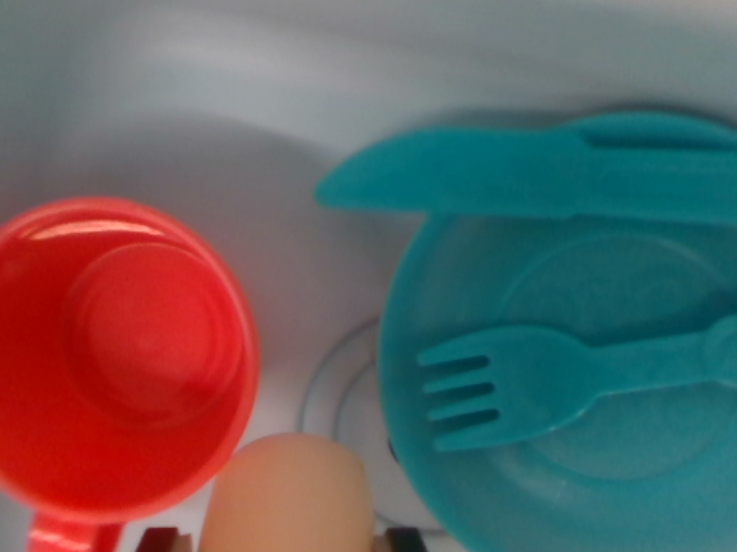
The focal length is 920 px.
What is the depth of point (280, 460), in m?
0.160
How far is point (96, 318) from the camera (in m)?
0.206
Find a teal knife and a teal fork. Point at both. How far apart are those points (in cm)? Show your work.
Teal knife: at (536, 170), depth ≈ 18.4 cm
Teal fork: at (553, 381), depth ≈ 19.1 cm
Offset in the image plane ≈ 4.3 cm
Depth offset = 19.1 − 18.4 = 0.7 cm
Total distance = √(offset in the image plane² + depth offset²) = √(4.3² + 0.7²) = 4.4 cm
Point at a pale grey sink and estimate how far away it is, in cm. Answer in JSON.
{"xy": [97, 41], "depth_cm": 19.0}
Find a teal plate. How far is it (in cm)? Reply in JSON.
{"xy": [604, 480], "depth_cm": 19.3}
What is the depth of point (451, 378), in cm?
19.2
